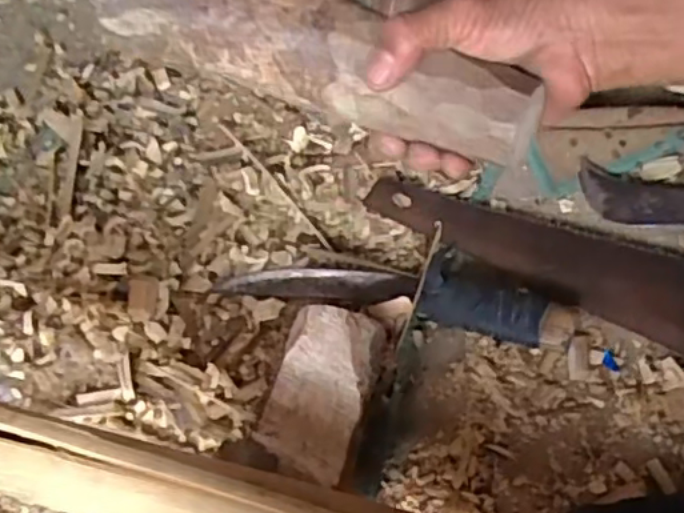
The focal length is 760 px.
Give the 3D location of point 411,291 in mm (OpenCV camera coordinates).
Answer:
(59, 30, 622)

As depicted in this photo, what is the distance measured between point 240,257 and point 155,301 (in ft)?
0.255

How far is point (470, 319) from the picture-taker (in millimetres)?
591

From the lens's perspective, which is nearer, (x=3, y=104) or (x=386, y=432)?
(x=386, y=432)

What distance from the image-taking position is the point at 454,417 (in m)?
0.567

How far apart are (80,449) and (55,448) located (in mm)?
15

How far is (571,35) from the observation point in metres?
0.401

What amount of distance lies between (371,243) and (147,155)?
0.227 metres

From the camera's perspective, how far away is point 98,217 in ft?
2.283

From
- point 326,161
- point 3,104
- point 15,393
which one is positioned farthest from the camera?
point 3,104

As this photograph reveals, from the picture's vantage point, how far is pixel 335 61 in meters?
0.421

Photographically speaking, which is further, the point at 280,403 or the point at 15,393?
the point at 15,393

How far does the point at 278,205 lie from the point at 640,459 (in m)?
0.374

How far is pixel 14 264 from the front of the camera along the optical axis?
683mm

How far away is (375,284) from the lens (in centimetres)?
63.2

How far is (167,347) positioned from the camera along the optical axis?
2.053 feet

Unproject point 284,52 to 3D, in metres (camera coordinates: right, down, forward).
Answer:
(-0.028, -0.107, 0.433)

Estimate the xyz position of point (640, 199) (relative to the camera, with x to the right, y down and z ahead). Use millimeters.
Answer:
(263, -49, 647)

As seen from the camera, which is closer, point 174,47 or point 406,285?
point 174,47

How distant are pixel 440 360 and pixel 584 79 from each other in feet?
0.854

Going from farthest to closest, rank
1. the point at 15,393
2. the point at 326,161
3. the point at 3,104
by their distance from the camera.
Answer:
the point at 3,104 → the point at 326,161 → the point at 15,393

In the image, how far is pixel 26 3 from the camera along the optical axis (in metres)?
0.885

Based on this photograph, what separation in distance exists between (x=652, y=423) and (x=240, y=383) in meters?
0.322
